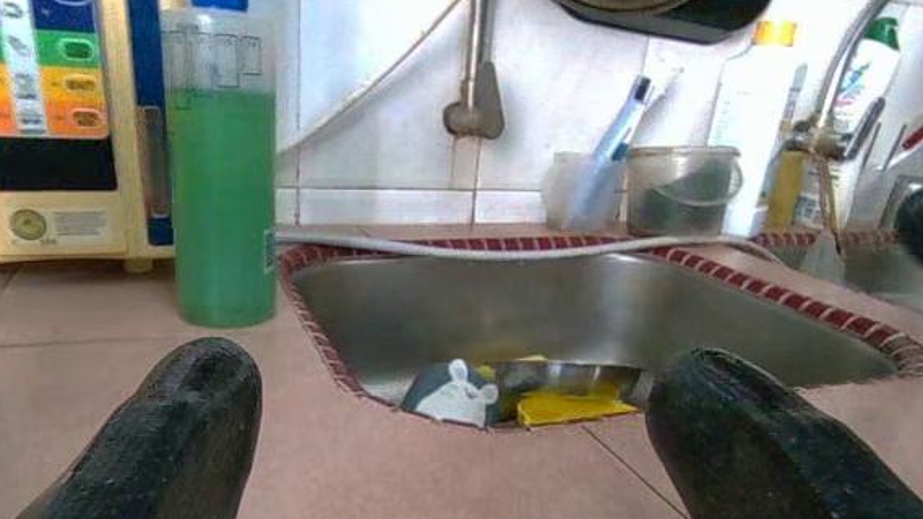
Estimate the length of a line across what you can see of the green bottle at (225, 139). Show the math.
True size ≈ 5.5 cm
Edges: (169, 139), (274, 139)
Size in pixels = 274 − 169 = 105 px
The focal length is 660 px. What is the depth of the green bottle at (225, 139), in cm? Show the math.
Depth = focal length × true size / size in pixels = 660 × 5.5 / 105 = 34.6 cm
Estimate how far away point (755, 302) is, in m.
0.564
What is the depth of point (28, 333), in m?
0.355
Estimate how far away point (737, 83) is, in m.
0.684
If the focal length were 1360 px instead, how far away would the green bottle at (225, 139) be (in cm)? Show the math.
Depth = focal length × true size / size in pixels = 1360 × 5.5 / 105 = 71.2 cm
